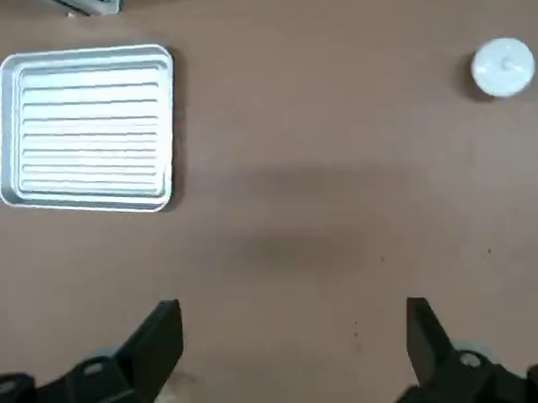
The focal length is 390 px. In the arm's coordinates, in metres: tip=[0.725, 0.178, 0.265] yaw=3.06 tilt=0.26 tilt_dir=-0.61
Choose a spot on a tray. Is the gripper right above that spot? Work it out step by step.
Tray: pixel (86, 113)
Where the gripper would land: (366, 222)
Gap right in the image ≈ -0.349 m
Gap up in the image ≈ 0.129 m
Image right, in the arm's axes = (cos(yaw), sin(yaw)) = (cos(3.06), sin(3.06)) = (-0.997, 0.082)
Image up, in the arm's axes = (-sin(yaw), cos(yaw)) = (-0.082, -0.997)
Move = gap right × image right + gap up × image up = -0.349 × (-0.997, 0.082) + 0.129 × (-0.082, -0.997) = (0.337, -0.157) m
New position = tip + move = (0.725, 0.178) + (0.337, -0.157) = (1.062, 0.021) m
Length of the move = √(0.337² + (-0.157)²) = 0.372 m
Lined up (within 0.02 m)? 0.372 ≥ 0.02, so no
